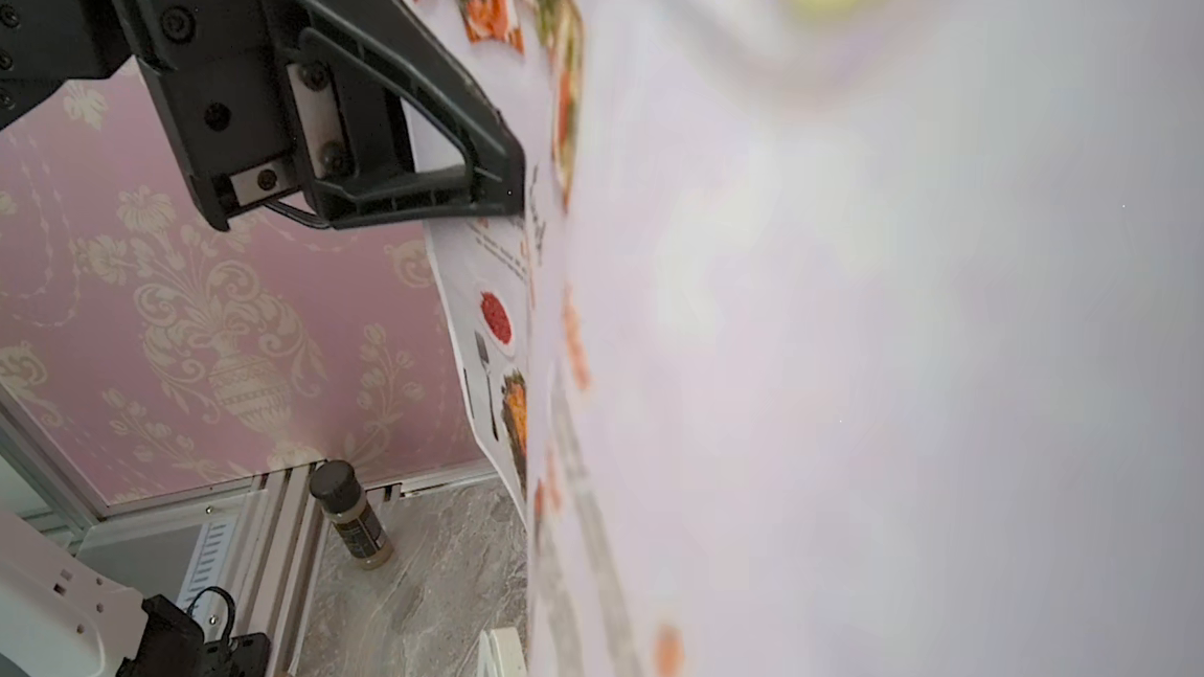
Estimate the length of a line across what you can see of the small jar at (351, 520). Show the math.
True size ≈ 11.2 cm
Edges: (321, 462), (375, 567)
Apparent size = √((375 − 321)² + (567 − 462)²) = 118 px
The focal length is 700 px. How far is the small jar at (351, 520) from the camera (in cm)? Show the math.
Distance = focal length × true size / apparent size = 700 × 11.2 / 118 = 66.4 cm
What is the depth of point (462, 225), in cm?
18.7
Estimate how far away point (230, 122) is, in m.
0.189
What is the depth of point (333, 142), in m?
0.192
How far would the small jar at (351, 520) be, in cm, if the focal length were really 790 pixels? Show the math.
Distance = focal length × true size / apparent size = 790 × 11.2 / 118 = 75.0 cm
